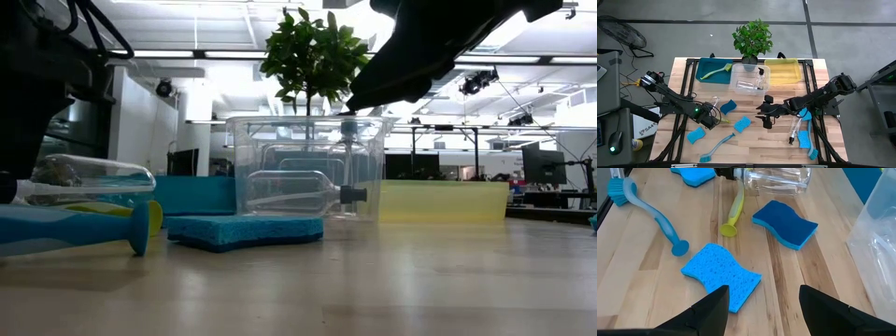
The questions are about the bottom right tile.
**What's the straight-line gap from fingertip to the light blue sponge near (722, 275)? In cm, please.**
14 cm

